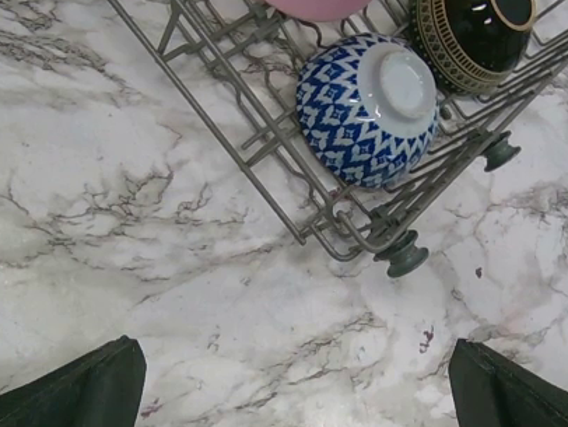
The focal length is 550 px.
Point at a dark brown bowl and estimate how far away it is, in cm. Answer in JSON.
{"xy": [473, 6], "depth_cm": 42.4}
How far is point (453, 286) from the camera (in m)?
0.462
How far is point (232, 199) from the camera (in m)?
0.377
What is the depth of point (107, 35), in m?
0.349
